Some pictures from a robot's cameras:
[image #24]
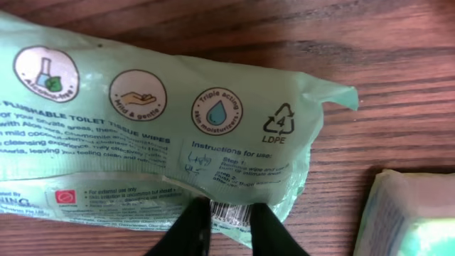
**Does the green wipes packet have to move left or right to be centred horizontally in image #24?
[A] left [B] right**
[B] right

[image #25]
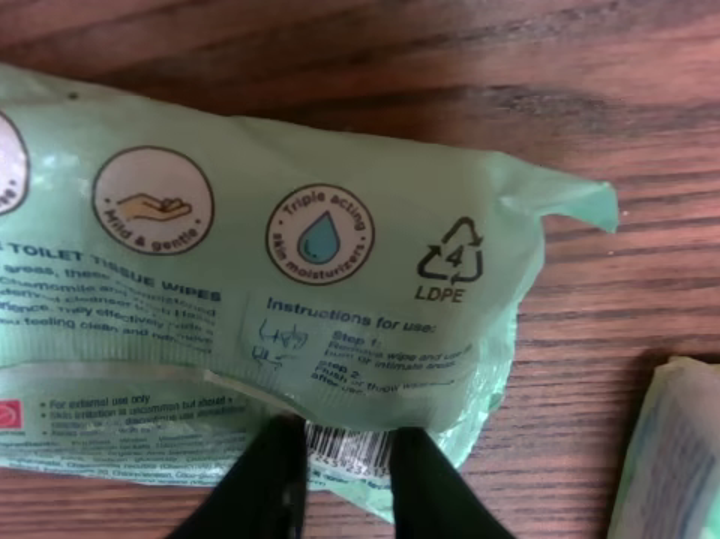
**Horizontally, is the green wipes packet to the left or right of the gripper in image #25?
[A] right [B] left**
[B] left

